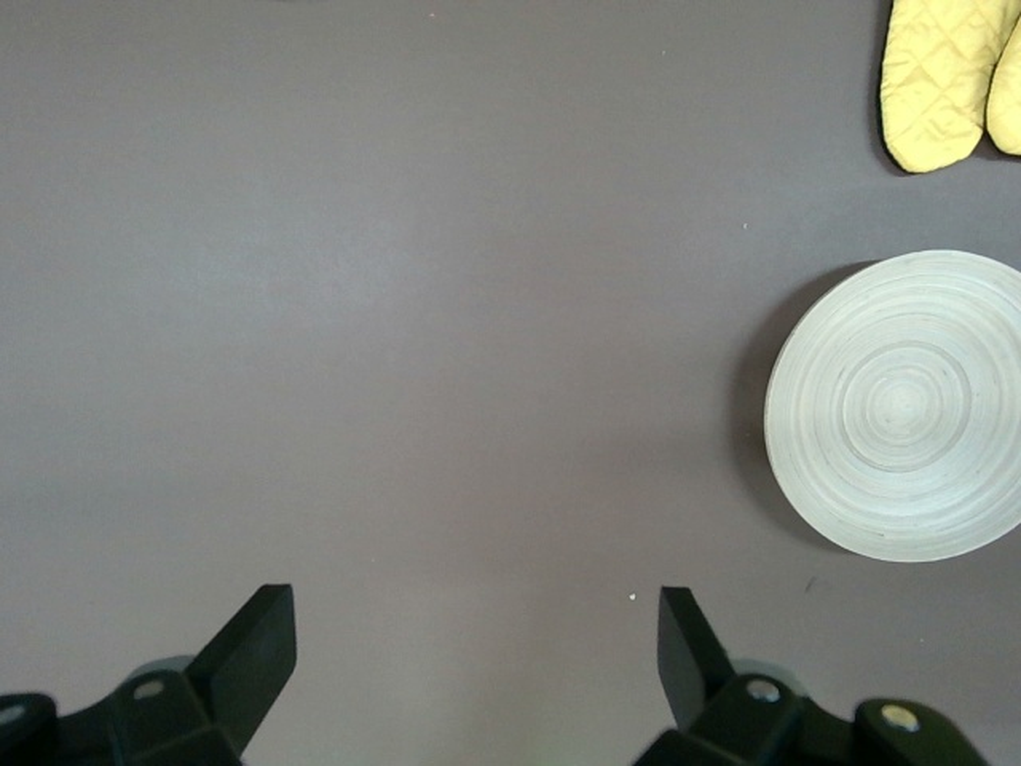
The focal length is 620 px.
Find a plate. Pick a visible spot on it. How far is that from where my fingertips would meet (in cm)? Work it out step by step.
Where the fingertips would meet: pixel (476, 623), depth ≈ 16.4 cm
Plate: pixel (895, 391), depth ≈ 60.1 cm
Ahead = object depth − fingertip depth = 60.1 − 16.4 = 43.7 cm
Right of the fingertips ≈ 38.3 cm
Down from the fingertips ≈ -6.1 cm
Total distance = √(ahead² + right² + down²) = √(43.7² + 38.3² + (-6.1)²) = 58.4 cm
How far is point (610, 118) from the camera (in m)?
0.582
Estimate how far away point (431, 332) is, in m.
0.611
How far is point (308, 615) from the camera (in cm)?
65.3
